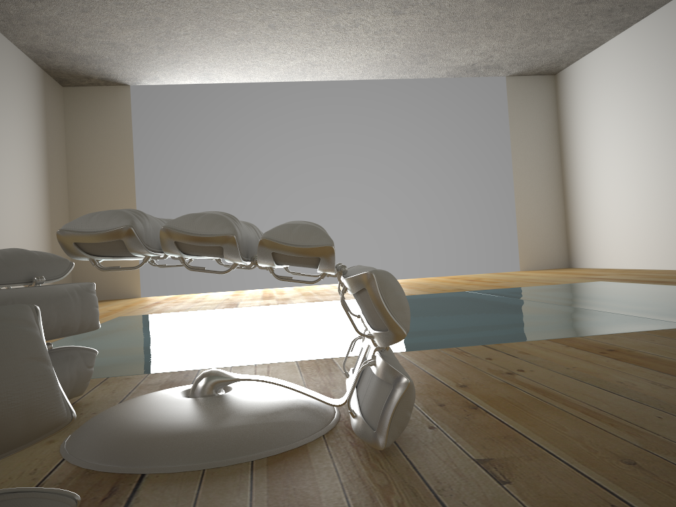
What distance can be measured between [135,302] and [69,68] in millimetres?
2551

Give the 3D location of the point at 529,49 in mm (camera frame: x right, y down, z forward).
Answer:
(2092, -2037, 6384)

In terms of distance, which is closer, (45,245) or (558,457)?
(558,457)

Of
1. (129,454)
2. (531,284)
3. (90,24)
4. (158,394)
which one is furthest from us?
(90,24)

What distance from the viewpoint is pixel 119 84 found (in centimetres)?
672

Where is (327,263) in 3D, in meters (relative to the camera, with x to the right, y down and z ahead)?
(-0.02, 0.05, 0.97)

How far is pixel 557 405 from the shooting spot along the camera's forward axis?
1179 mm

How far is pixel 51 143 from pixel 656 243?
6.25 metres

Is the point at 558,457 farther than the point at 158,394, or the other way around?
the point at 158,394

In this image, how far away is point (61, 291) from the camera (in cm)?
137

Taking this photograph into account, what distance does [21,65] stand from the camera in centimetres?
550

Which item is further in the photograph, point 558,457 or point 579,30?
point 579,30

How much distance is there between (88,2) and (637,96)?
5.14m

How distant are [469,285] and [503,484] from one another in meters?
4.42

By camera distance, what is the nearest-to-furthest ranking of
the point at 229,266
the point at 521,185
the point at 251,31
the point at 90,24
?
the point at 229,266, the point at 90,24, the point at 251,31, the point at 521,185

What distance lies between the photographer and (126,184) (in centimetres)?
671

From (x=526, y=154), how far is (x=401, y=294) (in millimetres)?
6854

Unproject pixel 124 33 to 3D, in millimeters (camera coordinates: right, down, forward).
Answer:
(-1921, -1822, 5263)

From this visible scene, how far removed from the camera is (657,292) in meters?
3.42

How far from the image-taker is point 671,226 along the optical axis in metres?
5.48

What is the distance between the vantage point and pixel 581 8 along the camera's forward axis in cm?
535

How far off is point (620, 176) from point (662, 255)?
1.01 metres

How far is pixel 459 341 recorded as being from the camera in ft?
6.76
